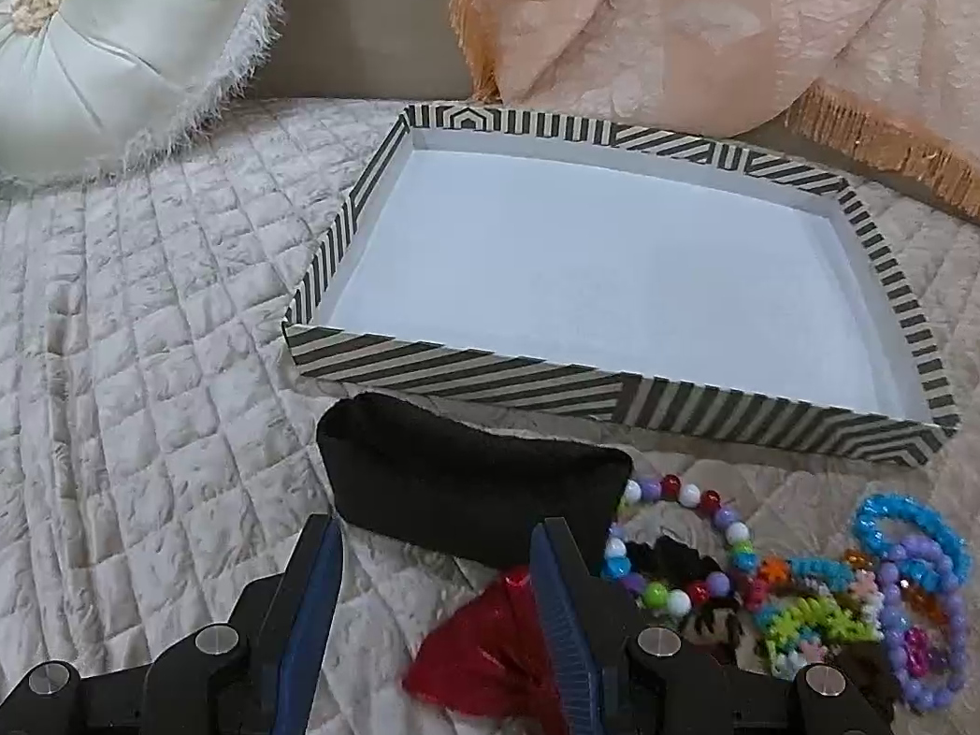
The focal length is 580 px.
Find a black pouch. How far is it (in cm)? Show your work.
Location: (469, 488)
Opposite edges: (320, 453), (612, 522)
Size in the image = sqrt((612 - 320)^2 + (522 - 453)^2) = 300 px
True size ≈ 10.2 cm
Distance from the camera = focal length * true size / size in the image = 580 * 10.2 / 300 = 19.7 cm
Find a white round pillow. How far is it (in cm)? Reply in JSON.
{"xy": [105, 11], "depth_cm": 33.3}
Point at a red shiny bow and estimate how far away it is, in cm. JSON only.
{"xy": [516, 656], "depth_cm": 16.6}
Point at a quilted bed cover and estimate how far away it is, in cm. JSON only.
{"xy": [86, 367], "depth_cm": 28.4}
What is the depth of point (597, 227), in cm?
33.0
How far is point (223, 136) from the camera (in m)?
0.449
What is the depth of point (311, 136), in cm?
43.9
